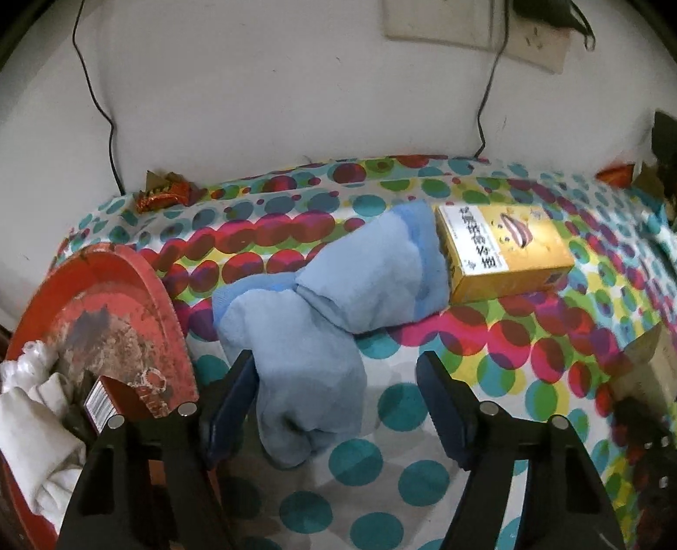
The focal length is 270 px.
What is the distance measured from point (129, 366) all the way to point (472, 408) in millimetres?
193

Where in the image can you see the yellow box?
(502, 251)

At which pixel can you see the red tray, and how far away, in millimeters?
(119,320), 151 millimeters

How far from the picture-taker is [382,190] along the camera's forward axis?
0.201 m

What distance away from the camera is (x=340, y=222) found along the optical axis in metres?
0.186

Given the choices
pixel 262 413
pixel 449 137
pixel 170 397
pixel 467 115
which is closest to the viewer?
pixel 262 413

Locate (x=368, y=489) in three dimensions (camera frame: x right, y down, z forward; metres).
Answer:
(0.014, 0.097, 0.093)

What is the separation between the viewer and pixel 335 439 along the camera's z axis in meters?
0.107

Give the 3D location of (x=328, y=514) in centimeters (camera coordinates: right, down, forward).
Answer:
(-0.5, 10.9, 8.6)

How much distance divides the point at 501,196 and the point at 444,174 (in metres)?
0.053

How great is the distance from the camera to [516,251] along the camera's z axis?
123 mm

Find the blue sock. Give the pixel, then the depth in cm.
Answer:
(324, 320), 11.5 cm

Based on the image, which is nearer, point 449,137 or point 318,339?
point 318,339

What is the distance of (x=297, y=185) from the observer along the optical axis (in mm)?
215

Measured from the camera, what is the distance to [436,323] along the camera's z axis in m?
0.137

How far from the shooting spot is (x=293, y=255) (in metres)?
0.172

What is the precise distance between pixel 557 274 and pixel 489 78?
0.167m

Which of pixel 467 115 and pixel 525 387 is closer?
pixel 525 387

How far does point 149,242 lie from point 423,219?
0.219 m

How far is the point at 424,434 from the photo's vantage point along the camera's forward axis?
105mm
